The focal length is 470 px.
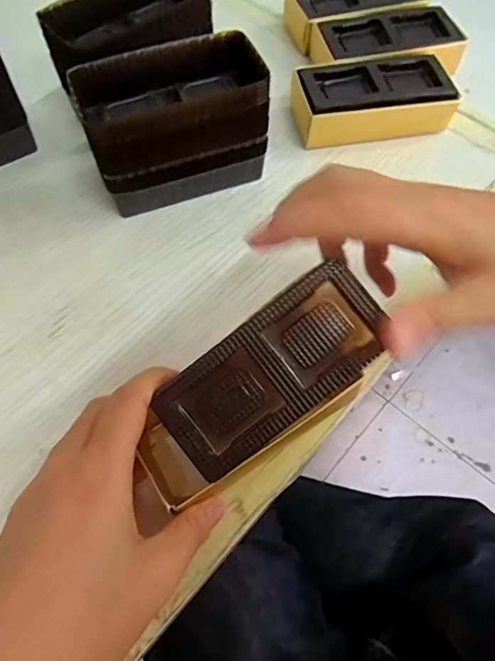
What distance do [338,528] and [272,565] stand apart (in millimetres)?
96

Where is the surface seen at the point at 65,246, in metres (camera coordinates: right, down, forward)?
(-0.123, -0.056, 0.317)

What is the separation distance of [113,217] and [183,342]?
0.111m

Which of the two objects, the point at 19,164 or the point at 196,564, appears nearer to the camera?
the point at 196,564

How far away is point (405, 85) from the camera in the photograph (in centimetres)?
35.7

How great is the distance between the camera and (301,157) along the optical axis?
1.187 feet

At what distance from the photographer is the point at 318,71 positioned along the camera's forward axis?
0.360 m

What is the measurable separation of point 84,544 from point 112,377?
0.395ft

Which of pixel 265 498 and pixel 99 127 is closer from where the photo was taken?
pixel 265 498

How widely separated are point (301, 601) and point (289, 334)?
9.07 inches

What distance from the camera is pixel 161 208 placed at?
13.10 inches

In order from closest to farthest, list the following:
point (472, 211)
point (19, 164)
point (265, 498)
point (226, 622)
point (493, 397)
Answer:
point (472, 211) < point (265, 498) < point (226, 622) < point (19, 164) < point (493, 397)

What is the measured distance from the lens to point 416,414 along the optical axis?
40.26 inches

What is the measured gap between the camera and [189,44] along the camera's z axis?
299 millimetres

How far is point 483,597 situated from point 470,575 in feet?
0.056

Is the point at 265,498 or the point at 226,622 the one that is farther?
the point at 226,622

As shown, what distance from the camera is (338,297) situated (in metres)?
0.218

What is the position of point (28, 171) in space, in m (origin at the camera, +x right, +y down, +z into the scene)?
(-0.164, -0.119, 0.353)

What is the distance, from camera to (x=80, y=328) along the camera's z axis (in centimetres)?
29.2

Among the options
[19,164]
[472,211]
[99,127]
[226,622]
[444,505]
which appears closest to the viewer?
[472,211]

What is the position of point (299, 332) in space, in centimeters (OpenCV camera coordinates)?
(2.4, 0.1, 22.1)

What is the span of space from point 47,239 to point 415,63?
0.305m

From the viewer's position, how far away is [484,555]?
1.258 ft
